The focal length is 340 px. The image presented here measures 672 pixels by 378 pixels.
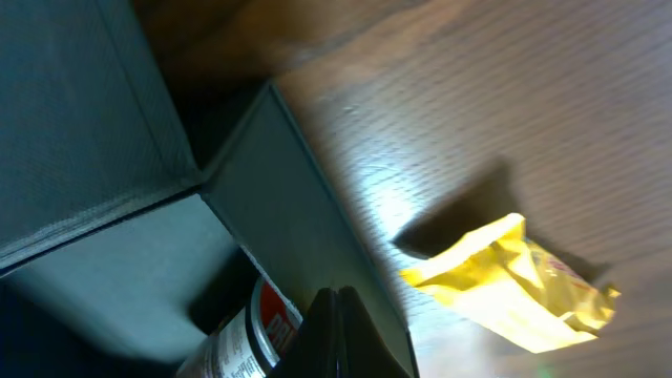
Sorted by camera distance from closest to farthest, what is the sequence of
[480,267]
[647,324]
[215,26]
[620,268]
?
[215,26] → [480,267] → [620,268] → [647,324]

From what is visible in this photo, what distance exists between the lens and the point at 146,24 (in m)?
0.126

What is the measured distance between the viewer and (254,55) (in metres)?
0.132

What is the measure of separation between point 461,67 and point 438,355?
0.198 meters

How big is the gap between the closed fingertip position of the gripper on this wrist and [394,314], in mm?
125

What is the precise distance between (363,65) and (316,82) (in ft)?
0.066

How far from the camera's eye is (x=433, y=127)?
0.149 meters

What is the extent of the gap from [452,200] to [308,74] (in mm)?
92

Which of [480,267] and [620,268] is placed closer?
[480,267]

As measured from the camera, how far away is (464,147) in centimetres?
15.4

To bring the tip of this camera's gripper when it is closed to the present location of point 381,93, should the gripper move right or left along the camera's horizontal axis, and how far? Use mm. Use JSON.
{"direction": "right", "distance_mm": 20}

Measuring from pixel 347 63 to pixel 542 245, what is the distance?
5.68 inches

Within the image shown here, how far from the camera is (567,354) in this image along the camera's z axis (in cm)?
24.0

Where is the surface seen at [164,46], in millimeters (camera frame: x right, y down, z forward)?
(-65, -54, 130)

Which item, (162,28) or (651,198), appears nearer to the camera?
(162,28)

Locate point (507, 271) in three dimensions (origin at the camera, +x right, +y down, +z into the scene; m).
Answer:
(0.081, 0.039, 0.156)

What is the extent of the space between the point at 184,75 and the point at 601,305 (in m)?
0.238

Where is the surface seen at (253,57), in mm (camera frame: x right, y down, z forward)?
(-31, -51, 133)

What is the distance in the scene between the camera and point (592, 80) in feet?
0.451

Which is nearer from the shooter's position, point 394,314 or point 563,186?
point 563,186

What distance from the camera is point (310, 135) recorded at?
0.151m

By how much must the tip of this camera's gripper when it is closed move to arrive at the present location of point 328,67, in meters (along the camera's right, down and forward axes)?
(-0.002, -0.082, 0.040)

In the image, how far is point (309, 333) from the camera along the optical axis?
6.8cm

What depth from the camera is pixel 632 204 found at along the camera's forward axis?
17.1 centimetres

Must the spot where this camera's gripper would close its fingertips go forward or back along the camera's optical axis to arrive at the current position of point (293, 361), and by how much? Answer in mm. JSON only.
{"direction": "back", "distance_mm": 36}

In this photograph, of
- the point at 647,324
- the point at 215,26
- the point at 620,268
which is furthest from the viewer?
the point at 647,324

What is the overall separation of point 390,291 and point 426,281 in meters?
0.036
